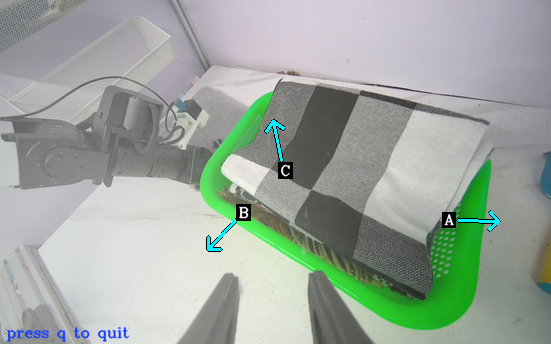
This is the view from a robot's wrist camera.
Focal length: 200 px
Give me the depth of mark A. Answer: It's about 30.7 centimetres away.
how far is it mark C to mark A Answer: Roughly 37.9 centimetres in a straight line.
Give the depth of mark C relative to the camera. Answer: 38.6 centimetres from the camera.
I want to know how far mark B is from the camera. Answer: Looks like 38.3 centimetres.
